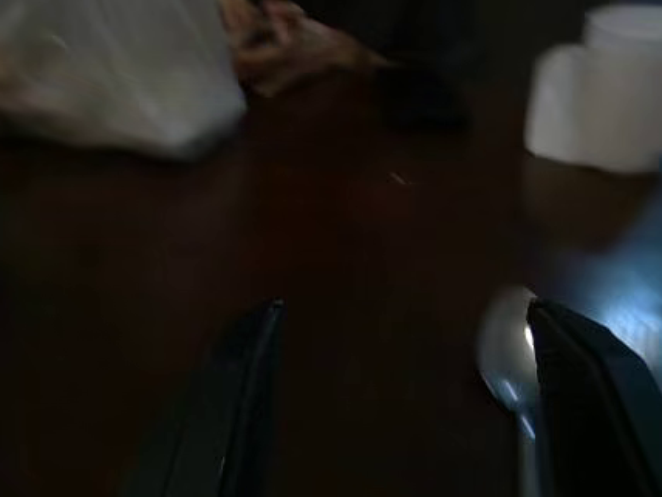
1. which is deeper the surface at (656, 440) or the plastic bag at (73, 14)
The plastic bag at (73, 14)
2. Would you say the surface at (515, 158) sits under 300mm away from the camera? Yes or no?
No
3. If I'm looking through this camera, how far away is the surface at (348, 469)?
25.2cm
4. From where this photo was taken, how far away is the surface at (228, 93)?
52.6cm
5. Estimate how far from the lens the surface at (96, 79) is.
47.7cm
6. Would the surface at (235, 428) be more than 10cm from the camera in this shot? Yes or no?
No
